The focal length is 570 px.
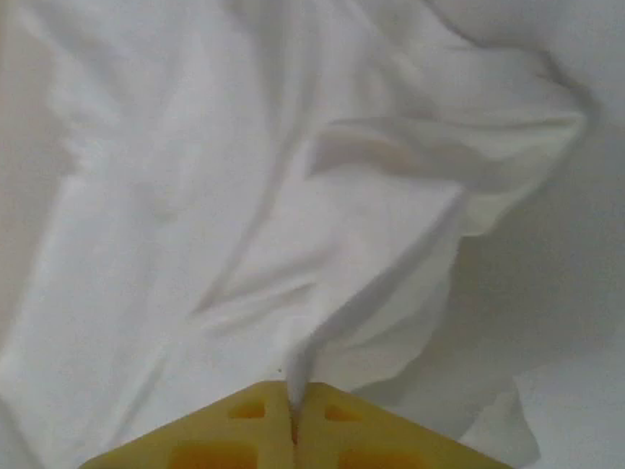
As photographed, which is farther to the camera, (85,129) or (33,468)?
(33,468)

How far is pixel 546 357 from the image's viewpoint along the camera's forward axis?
0.836 ft

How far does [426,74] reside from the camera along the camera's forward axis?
10.20 inches

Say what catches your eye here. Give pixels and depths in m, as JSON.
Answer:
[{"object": "shirt", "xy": [264, 181], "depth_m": 0.337}]

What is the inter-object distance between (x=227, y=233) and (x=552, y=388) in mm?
207

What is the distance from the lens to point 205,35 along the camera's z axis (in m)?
0.340

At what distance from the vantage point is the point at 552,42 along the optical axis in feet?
0.739

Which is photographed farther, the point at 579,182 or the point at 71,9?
the point at 71,9

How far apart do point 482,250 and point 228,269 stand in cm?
17.4

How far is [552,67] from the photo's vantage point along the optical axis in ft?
0.747

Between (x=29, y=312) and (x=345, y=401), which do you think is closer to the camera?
(x=345, y=401)

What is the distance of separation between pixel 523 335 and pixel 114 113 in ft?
1.048

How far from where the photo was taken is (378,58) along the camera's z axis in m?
0.273

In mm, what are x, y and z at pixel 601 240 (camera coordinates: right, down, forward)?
(116, 2, 231)

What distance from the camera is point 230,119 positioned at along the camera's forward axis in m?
0.343

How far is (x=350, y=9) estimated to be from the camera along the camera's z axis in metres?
0.275

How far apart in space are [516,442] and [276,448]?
0.231m

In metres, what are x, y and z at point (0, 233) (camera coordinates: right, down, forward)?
(-0.331, -0.001, 0.586)
